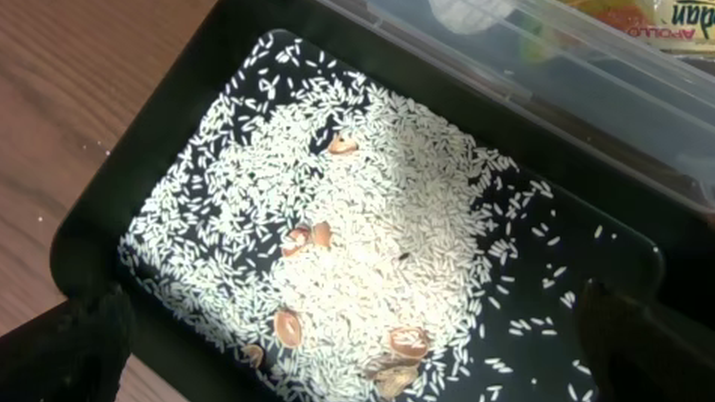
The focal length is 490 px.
the snack wrapper at (678, 9) relative to gripper (inches; count right and down and forward as positive)	[+6.7, -0.8, +7.2]
left or right from the fingertips to the rice at (377, 207)	right
the rice at (377, 207) forward distance from tips along the approach axis (inches)	5.7
the black tray at (151, 116) left/right from fingers (inches; count right as positive)	-4.1
the black tray at (151, 116) ahead of fingertips along the gripper's axis (inches)	6.4
